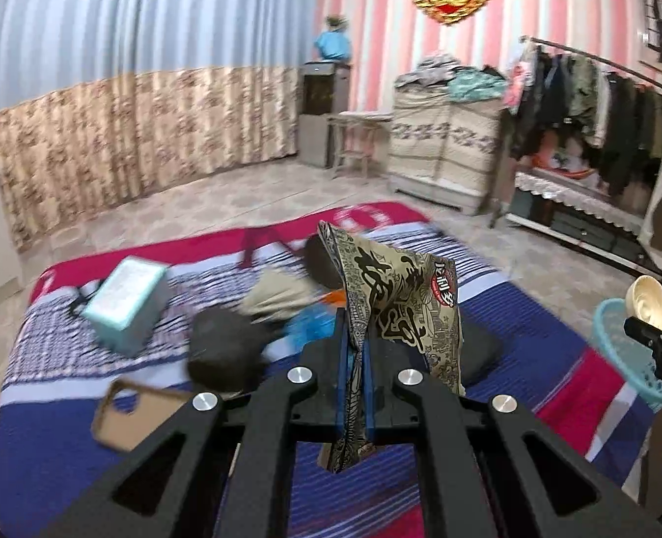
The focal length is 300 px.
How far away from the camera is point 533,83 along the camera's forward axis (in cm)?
125.7

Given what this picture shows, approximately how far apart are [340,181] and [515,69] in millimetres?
1612

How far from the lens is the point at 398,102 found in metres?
1.906

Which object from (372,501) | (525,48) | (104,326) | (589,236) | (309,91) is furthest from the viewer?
(309,91)

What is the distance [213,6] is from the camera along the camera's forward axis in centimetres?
158.7

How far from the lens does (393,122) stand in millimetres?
2003

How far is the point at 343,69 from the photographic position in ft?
7.719

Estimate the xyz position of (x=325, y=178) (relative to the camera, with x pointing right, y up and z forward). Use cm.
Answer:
(-4.9, 76.6, 249.4)

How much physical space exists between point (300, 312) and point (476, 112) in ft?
6.292

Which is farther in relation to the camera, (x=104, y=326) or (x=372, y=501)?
(x=104, y=326)

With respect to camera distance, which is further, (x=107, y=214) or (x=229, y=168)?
(x=229, y=168)

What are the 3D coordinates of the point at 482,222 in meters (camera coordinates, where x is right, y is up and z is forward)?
(1.026, 0.303, 1.871)

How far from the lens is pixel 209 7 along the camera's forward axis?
1.577 m

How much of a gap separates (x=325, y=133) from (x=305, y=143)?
0.910 feet

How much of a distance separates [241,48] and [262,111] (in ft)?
2.105

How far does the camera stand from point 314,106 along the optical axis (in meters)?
2.556

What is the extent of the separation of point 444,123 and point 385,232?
168.9 cm

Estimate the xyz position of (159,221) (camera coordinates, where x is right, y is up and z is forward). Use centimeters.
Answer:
(-107.8, 27.4, 167.1)

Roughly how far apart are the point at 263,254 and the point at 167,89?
216.5cm

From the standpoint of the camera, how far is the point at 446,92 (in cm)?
163.8

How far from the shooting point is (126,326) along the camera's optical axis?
9.79 inches

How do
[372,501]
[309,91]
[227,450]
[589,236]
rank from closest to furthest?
[227,450] < [372,501] < [589,236] < [309,91]

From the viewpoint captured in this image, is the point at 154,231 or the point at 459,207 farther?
the point at 459,207
